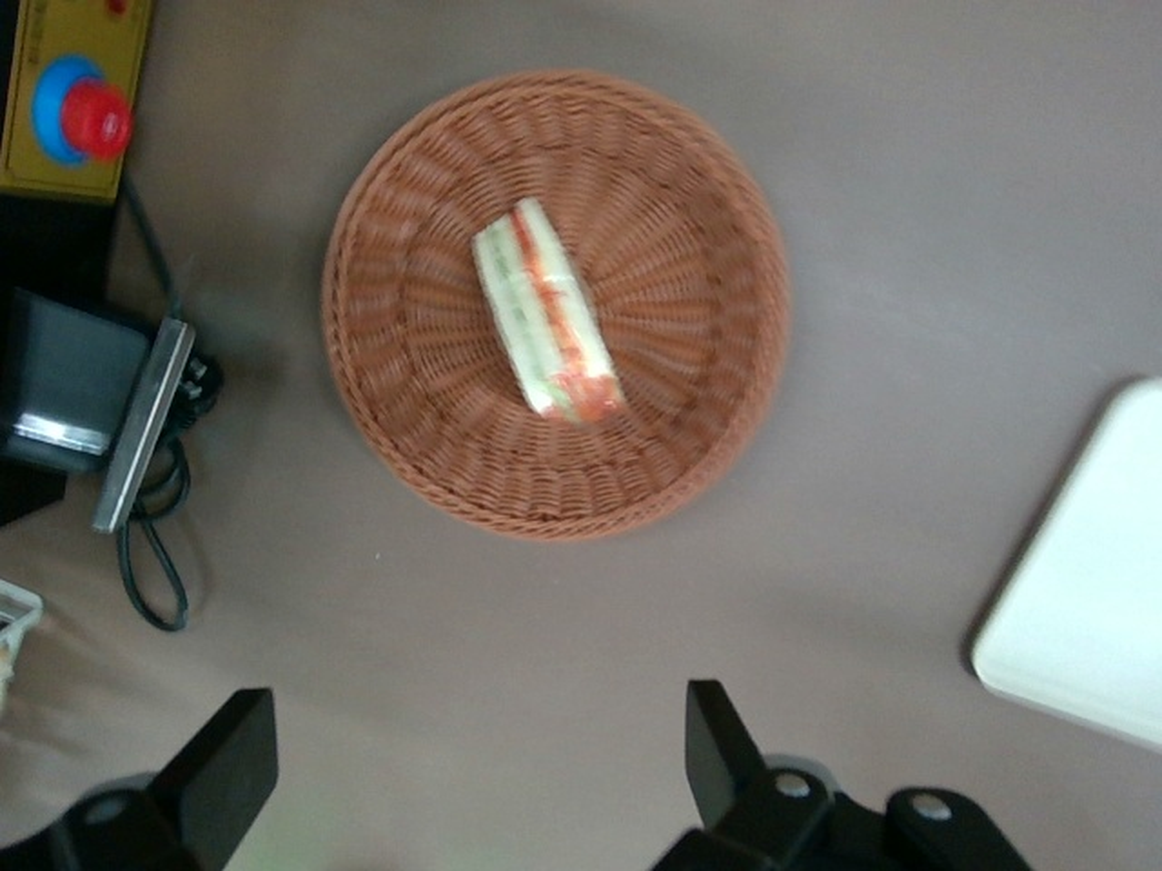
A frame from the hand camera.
If you measured from the camera, would the sandwich at 543,314 or the basket at 719,416 be closer? the sandwich
Would a 20 inches slot accommodate the basket at 719,416 widthwise? (Y/N) Y
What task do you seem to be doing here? Possibly moving food into or out of a container.
Hey, how wide's the sandwich at 543,314 (inches)? 2.2 inches
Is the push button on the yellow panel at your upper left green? No, it's red.
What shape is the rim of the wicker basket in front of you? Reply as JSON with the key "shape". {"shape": "round"}
